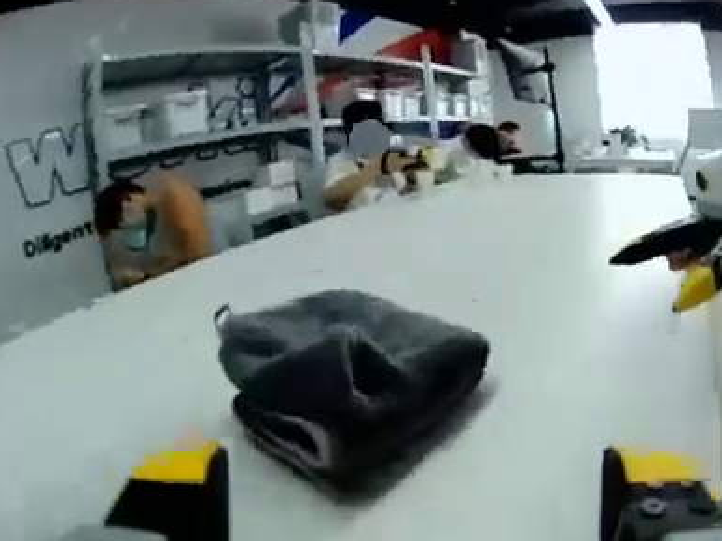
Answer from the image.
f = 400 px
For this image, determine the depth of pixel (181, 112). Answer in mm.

1206 mm

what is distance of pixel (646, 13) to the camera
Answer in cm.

302.6 cm

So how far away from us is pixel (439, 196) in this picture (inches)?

44.0 in

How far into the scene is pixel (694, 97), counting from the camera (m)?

2.958 m

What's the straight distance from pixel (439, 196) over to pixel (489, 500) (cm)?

104.2 cm

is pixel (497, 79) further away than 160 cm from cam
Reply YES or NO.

YES

